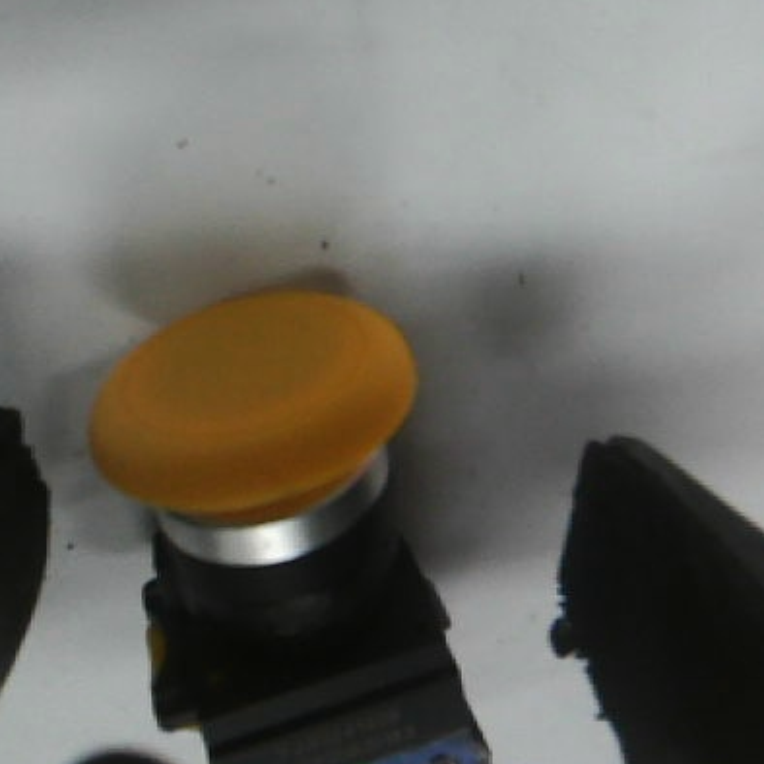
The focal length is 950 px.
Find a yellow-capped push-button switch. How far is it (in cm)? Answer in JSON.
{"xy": [251, 408], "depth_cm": 10.4}
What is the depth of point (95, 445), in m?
0.105
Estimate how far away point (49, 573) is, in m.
0.132
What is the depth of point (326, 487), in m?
0.106
